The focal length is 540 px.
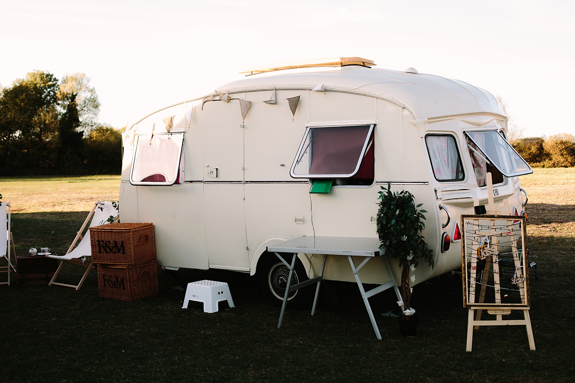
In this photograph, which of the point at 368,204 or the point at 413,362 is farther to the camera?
the point at 368,204

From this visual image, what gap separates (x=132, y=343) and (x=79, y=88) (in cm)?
5326

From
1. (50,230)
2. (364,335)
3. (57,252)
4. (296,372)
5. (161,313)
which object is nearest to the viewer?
(296,372)

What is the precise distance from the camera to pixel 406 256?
4824 millimetres

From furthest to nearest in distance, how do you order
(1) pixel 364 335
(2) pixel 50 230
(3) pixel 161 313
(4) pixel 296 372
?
(2) pixel 50 230 > (3) pixel 161 313 > (1) pixel 364 335 > (4) pixel 296 372

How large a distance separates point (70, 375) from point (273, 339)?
176cm

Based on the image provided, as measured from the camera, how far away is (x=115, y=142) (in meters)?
47.1

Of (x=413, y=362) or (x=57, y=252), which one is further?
(x=57, y=252)

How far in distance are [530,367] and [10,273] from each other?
708cm

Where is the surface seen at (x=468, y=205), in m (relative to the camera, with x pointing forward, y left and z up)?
(5.31, -1.79, -0.14)

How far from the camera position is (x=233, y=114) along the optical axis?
616 cm

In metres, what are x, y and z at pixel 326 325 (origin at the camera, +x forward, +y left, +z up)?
(5.39, -0.39, -1.35)

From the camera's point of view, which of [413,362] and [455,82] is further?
[455,82]

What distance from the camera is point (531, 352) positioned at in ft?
14.4

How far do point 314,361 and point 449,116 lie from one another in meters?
2.71

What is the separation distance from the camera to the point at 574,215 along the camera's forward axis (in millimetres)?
12164

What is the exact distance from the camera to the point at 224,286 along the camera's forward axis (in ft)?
20.3

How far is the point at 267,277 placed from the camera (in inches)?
239

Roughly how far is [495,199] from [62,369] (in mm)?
4401

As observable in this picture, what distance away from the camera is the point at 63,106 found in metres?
50.7

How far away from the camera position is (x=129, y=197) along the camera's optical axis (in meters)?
7.00

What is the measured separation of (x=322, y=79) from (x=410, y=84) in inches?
36.0

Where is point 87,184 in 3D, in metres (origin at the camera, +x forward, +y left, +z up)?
(29.92, 11.16, 0.41)
